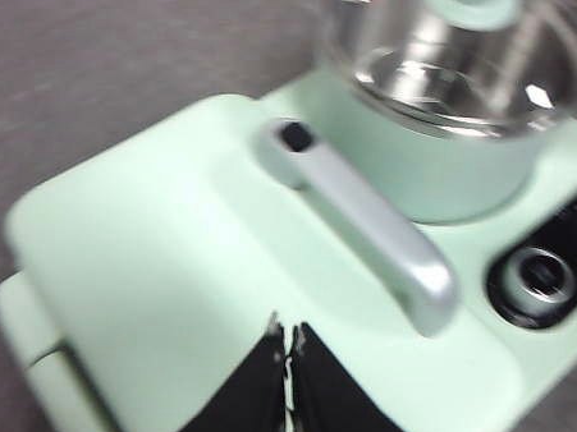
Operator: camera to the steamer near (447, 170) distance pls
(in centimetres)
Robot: 31.7 centimetres
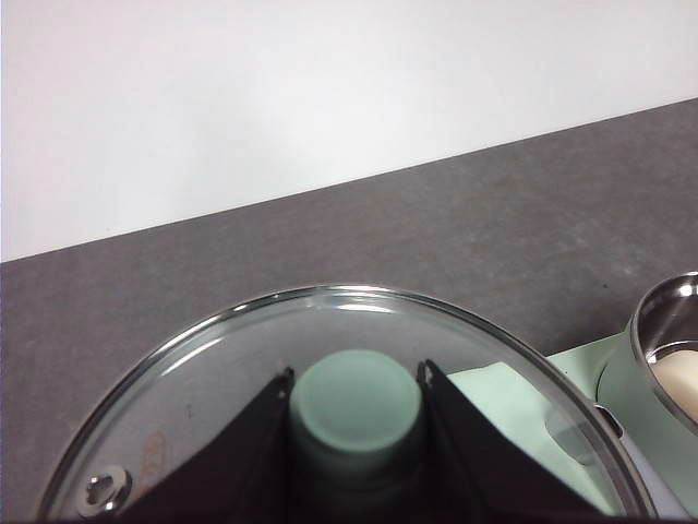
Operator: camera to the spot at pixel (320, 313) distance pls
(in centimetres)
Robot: 17.7 centimetres
